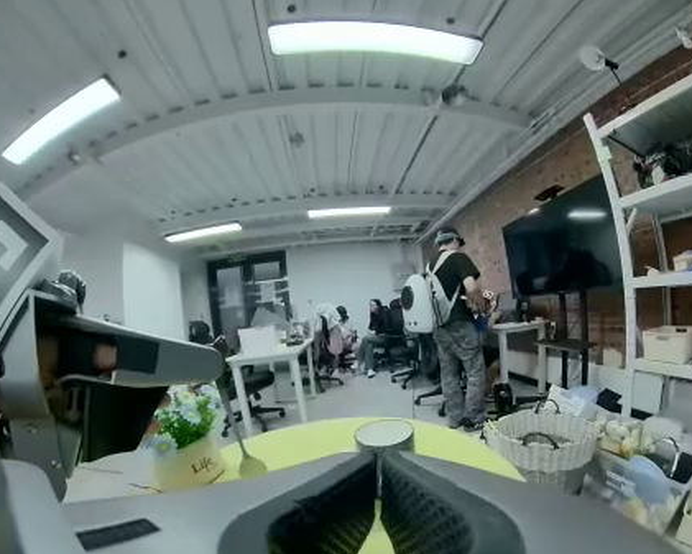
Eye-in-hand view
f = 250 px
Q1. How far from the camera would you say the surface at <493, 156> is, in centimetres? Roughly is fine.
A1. 317 cm

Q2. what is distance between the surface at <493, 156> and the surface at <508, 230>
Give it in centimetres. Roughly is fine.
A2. 159 cm

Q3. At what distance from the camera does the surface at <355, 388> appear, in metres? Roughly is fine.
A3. 3.50 m

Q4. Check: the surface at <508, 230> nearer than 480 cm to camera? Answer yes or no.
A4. Yes

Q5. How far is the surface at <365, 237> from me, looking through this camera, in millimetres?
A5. 5610 mm

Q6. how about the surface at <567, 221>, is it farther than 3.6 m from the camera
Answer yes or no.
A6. No

